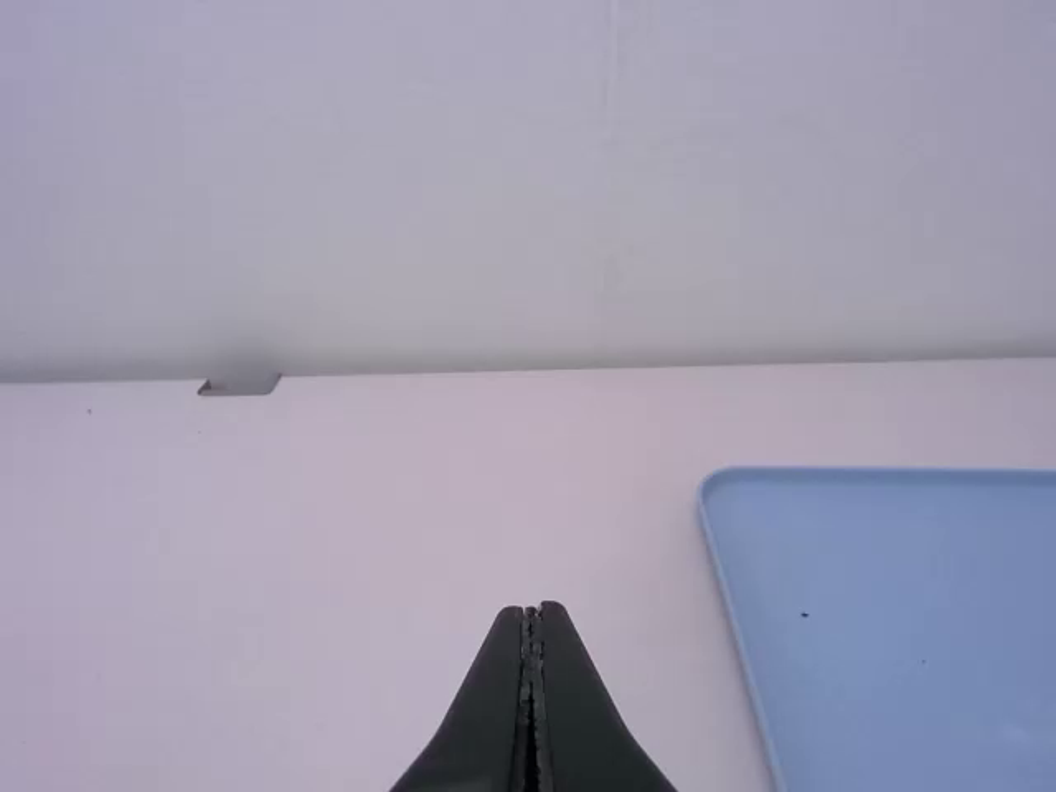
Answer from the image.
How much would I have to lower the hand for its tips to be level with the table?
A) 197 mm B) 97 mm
A) 197 mm
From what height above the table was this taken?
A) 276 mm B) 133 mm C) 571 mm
A) 276 mm
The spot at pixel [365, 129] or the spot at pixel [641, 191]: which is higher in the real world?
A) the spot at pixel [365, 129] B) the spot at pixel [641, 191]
A) the spot at pixel [365, 129]
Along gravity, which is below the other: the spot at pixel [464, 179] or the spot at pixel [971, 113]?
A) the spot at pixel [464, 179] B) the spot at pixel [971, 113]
A) the spot at pixel [464, 179]
